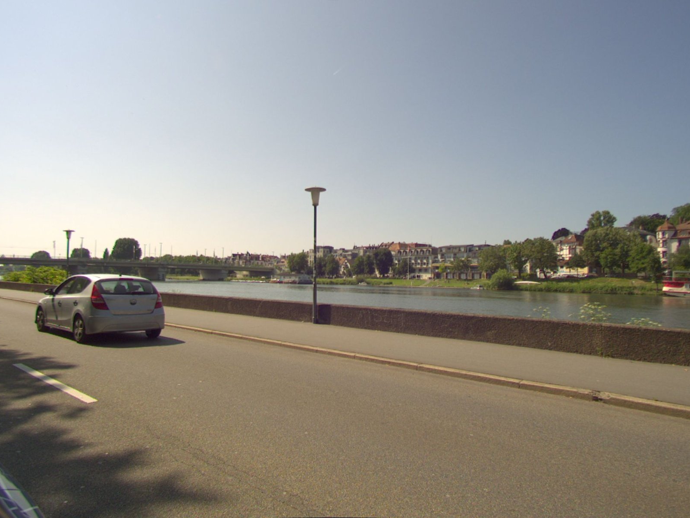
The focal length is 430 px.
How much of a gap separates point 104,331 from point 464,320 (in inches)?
296

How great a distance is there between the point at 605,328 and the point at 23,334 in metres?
13.0

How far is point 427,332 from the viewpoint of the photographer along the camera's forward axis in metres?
10.4

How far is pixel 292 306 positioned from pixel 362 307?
2.46 meters

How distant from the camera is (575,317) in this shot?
9.82 metres

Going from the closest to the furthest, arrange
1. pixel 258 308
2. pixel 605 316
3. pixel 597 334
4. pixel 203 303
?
pixel 597 334, pixel 605 316, pixel 258 308, pixel 203 303

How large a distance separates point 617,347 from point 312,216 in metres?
8.17

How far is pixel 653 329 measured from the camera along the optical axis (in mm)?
7659

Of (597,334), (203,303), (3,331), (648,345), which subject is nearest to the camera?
(648,345)

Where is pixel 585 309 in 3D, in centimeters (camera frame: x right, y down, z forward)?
(531, 109, 963)

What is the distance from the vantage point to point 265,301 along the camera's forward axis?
46.7 feet

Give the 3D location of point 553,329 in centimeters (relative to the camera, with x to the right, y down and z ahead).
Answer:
(413, 135, 864)

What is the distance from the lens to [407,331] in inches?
423

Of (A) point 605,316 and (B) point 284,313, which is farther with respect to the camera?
(B) point 284,313

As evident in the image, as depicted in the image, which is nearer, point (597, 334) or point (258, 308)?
point (597, 334)

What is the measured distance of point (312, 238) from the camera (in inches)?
499

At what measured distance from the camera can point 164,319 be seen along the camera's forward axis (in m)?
8.66

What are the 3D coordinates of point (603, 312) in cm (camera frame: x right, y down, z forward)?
(555, 112, 937)

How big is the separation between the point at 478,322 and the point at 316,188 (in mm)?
5870

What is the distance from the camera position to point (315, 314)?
12.7 m

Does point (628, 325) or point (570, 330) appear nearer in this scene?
point (628, 325)

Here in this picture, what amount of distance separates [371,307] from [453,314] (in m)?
2.53

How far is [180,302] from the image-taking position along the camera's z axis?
9077mm
